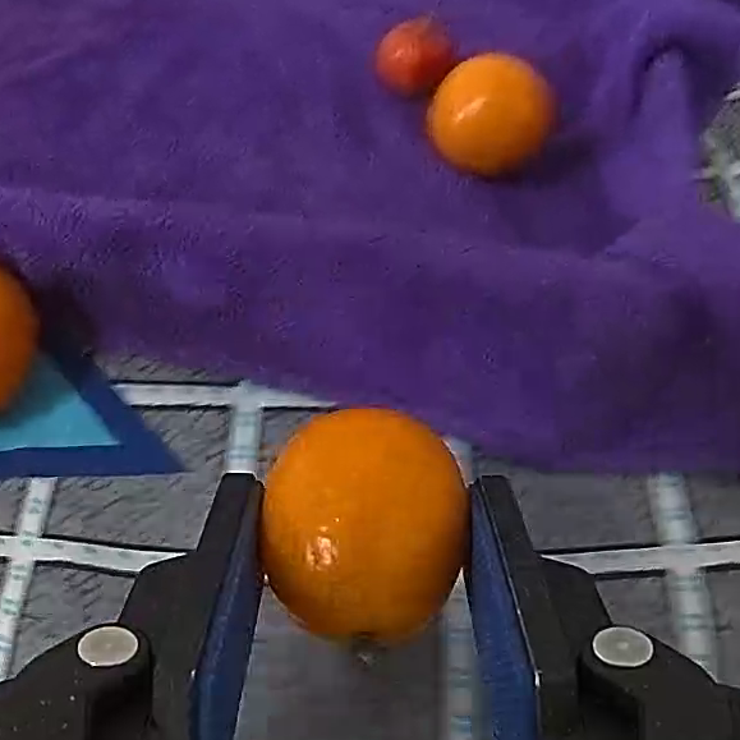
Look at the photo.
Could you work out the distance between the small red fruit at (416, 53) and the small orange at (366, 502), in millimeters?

~155 millimeters

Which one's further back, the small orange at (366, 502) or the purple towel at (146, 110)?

The purple towel

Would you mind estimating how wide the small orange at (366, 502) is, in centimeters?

~2.8 centimeters

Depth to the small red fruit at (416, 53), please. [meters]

~0.221 meters

